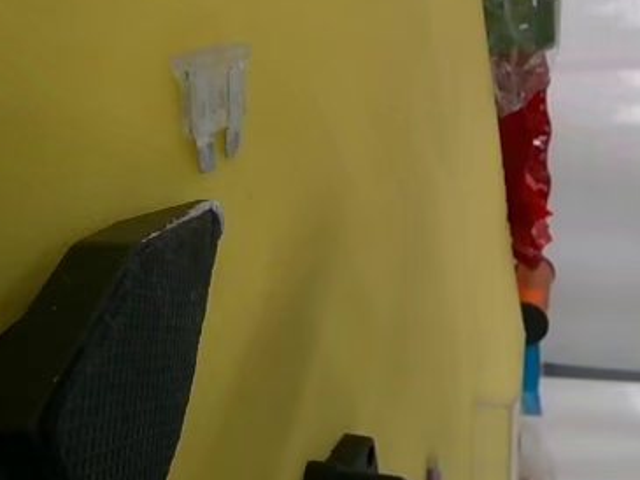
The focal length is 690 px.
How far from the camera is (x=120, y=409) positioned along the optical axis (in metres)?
0.072

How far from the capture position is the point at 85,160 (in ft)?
0.301

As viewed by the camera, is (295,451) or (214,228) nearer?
(214,228)

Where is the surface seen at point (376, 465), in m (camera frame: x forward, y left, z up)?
(0.192, -0.015, -0.060)

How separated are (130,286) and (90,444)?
1.6cm

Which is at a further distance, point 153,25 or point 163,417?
point 153,25

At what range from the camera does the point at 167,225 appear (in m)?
0.086

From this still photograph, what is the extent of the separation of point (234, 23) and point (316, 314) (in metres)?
0.075

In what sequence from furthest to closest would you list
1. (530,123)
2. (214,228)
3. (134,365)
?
(530,123), (214,228), (134,365)

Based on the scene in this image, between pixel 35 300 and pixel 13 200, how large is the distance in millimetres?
12

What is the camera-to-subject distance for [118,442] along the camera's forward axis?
72mm

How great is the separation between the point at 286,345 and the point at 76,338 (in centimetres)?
9.0

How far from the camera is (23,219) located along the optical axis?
0.269 feet

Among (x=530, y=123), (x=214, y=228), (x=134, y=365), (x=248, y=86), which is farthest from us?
(x=530, y=123)

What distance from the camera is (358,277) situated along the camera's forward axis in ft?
0.664

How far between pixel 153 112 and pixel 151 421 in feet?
0.154

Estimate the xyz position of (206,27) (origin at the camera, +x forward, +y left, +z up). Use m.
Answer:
(0.118, 0.020, 0.037)

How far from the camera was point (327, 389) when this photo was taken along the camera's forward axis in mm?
179

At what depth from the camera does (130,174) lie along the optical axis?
0.332ft

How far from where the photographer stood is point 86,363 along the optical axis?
66 millimetres

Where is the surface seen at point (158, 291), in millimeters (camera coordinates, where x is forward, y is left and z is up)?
(81, 18, -6)

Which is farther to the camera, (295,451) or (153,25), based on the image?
(295,451)
